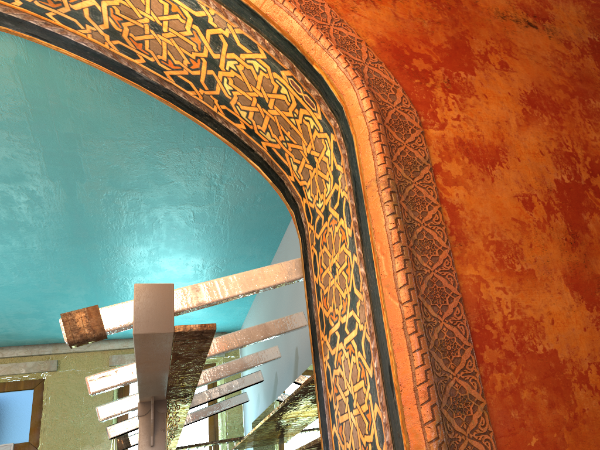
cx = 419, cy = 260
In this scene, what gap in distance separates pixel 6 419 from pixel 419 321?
8628mm

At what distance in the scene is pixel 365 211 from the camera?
7.32ft

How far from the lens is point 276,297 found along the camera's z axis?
6.53 m

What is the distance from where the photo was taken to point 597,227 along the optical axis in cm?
280

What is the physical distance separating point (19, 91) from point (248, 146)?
178cm

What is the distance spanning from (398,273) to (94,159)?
3.65 m

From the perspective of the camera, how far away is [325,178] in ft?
8.99

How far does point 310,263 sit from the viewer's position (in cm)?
301

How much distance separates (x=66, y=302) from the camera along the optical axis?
6700 millimetres

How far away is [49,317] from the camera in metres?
7.06

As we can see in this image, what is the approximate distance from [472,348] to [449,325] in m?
0.14

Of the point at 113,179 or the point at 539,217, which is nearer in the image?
the point at 539,217

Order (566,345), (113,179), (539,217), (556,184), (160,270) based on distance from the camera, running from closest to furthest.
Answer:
1. (566,345)
2. (539,217)
3. (556,184)
4. (113,179)
5. (160,270)

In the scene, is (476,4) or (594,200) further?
(476,4)

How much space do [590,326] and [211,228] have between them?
4.64m

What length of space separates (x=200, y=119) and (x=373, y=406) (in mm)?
2282

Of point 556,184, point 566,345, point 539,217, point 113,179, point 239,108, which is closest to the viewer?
point 566,345

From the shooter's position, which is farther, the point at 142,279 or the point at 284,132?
the point at 142,279

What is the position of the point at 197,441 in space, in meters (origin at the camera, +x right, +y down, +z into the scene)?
(-3.72, 3.06, 8.45)

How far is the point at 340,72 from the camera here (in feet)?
7.78

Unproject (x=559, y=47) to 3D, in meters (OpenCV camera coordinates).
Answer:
(0.94, -1.47, 3.43)

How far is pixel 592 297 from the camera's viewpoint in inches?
100

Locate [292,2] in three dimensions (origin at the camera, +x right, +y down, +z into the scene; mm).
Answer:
(-656, -1285, 2480)
